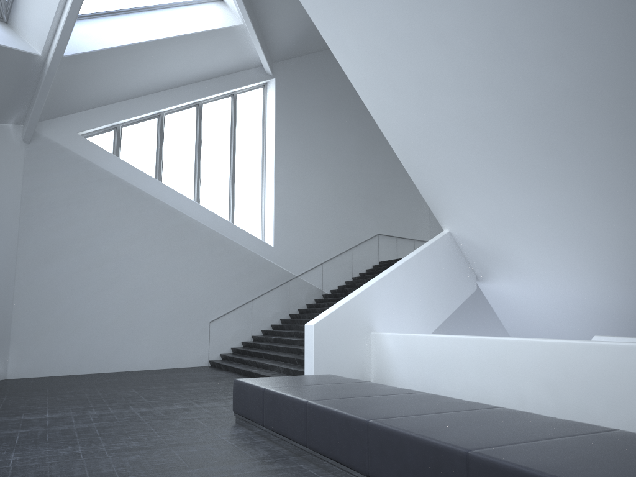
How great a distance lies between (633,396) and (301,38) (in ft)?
51.8

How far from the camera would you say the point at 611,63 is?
23.3 feet

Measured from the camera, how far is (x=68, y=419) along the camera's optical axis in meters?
7.55

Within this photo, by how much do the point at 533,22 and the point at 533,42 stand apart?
0.33 meters

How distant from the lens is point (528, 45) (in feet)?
25.7

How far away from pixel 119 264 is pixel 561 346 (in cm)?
1122

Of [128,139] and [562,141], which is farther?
[128,139]

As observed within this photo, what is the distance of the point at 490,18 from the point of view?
26.0 ft

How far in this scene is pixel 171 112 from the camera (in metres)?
16.7

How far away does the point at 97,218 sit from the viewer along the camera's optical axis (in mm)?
14333

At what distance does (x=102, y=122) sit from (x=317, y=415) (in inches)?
477

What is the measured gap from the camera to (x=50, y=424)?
23.6ft

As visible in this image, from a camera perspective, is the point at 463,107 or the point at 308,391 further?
the point at 463,107

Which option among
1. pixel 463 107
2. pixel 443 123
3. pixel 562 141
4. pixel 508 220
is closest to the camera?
pixel 562 141

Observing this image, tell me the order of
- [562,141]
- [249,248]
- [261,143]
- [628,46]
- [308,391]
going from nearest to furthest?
[308,391] → [628,46] → [562,141] → [249,248] → [261,143]

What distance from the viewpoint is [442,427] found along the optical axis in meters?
4.10

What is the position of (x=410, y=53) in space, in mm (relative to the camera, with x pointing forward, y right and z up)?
(9880, 1654, 3326)

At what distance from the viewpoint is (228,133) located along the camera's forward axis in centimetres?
1815

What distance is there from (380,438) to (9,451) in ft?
13.3

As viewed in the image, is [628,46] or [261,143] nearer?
[628,46]

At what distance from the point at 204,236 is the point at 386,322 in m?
6.83

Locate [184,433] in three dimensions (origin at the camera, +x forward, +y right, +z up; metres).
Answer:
(6.65, -1.61, -2.35)

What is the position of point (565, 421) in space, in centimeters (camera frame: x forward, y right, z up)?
(434, 195, -144)
